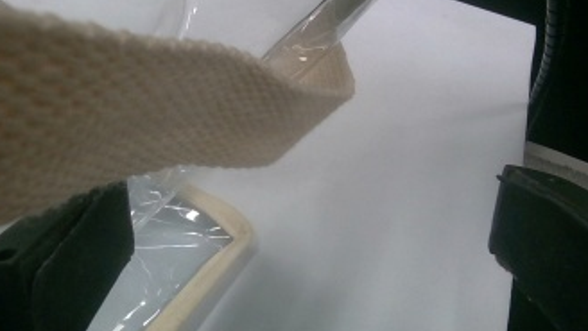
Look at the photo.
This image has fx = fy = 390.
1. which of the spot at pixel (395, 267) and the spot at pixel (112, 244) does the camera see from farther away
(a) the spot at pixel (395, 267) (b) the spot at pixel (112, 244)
(a) the spot at pixel (395, 267)
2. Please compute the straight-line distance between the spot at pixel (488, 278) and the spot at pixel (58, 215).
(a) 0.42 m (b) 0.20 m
(b) 0.20 m
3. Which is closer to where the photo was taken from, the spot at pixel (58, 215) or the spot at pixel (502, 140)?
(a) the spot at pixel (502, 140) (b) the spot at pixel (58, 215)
(b) the spot at pixel (58, 215)
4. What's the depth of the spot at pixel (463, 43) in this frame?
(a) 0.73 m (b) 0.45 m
(b) 0.45 m
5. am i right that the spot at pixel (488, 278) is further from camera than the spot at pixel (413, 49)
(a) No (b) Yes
(a) No
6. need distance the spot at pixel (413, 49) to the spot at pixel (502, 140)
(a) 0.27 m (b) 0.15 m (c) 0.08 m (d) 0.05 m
(b) 0.15 m
